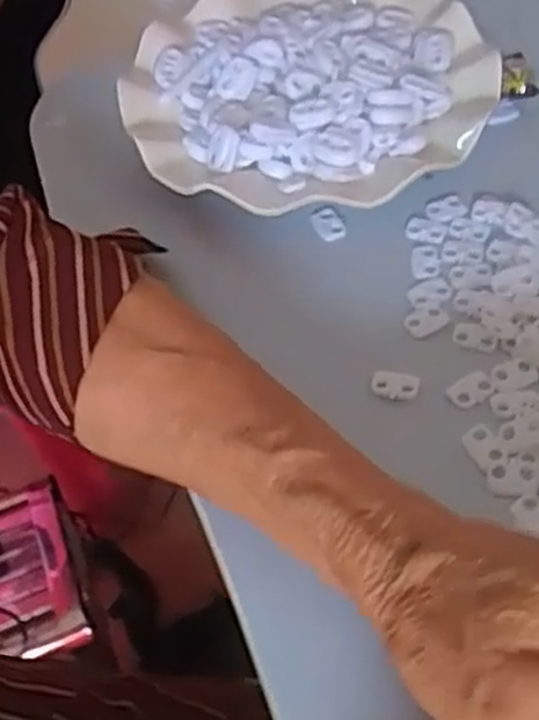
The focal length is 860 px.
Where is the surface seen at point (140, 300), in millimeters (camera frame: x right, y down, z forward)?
(-45, -21, 311)

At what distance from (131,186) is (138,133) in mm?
29

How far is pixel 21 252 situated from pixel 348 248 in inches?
5.56

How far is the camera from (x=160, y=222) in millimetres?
405

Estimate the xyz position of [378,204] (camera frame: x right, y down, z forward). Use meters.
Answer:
(0.049, -0.070, 0.387)

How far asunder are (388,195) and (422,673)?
0.221 meters

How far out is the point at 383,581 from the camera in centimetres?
23.1

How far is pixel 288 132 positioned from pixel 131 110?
0.274 feet

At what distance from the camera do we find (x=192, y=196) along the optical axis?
0.386 meters

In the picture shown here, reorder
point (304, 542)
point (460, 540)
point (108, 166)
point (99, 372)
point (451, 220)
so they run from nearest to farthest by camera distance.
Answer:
point (460, 540) → point (304, 542) → point (99, 372) → point (451, 220) → point (108, 166)

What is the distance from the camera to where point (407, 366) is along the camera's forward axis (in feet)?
1.112

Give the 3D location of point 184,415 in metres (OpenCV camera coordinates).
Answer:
(-0.027, 0.018, 0.282)

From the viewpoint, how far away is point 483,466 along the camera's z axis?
0.307 m

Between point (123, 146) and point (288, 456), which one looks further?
point (123, 146)

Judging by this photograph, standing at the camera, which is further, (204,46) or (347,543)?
(204,46)

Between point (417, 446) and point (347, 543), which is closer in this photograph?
point (347, 543)

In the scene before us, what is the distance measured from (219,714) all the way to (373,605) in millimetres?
248

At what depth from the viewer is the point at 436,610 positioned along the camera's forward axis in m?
0.215

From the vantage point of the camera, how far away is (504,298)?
34.9cm

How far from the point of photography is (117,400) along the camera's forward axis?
0.298 meters

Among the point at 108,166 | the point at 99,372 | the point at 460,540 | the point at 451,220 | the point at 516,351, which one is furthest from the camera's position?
the point at 108,166

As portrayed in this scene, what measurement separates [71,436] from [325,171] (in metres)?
0.164

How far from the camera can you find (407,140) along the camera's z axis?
394 millimetres
